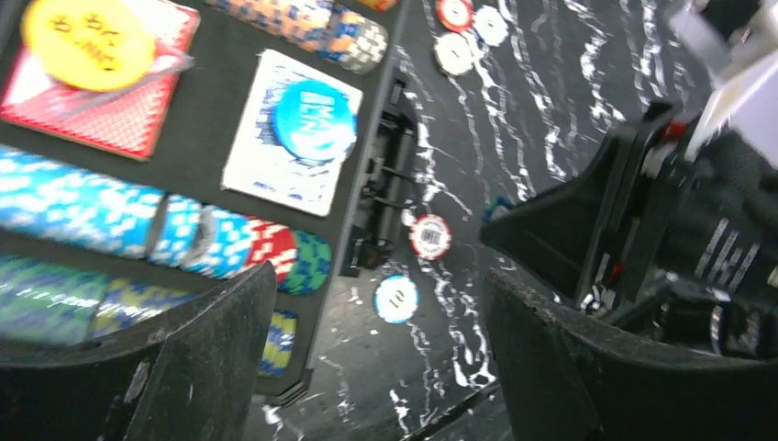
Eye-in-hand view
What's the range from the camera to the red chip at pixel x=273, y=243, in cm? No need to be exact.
24 cm
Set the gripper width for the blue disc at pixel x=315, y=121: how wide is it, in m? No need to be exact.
0.05 m
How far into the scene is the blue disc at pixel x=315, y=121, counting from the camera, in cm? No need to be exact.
24 cm
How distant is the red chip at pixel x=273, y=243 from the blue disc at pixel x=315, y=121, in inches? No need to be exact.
3 in
